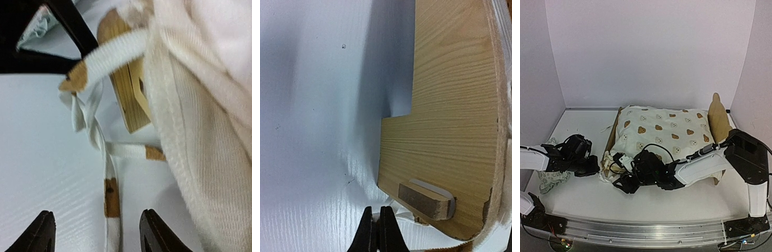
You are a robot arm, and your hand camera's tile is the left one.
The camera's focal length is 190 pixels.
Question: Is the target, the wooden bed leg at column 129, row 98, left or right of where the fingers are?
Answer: Easy: right.

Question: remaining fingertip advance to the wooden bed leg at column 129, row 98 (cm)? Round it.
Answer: Still 5 cm.

